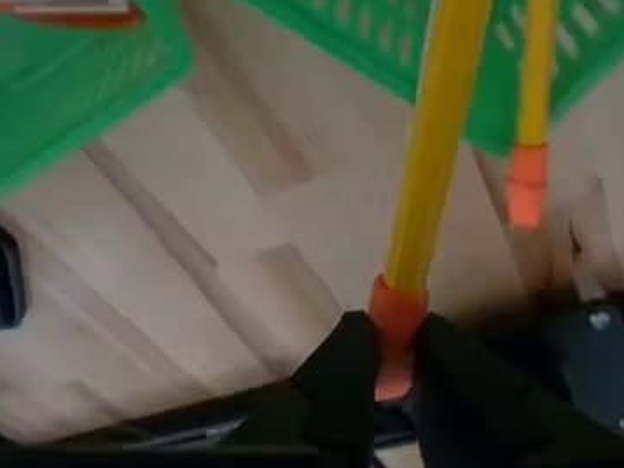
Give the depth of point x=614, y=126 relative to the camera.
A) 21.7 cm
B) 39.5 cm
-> A)
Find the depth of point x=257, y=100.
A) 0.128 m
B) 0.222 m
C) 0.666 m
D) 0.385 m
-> B)
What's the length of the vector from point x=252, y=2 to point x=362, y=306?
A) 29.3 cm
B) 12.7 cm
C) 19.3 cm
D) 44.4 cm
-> C)
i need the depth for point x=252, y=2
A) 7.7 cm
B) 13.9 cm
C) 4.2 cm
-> B)
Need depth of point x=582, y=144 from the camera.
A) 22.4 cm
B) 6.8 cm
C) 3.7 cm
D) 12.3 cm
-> A)
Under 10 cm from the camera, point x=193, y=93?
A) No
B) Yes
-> A)
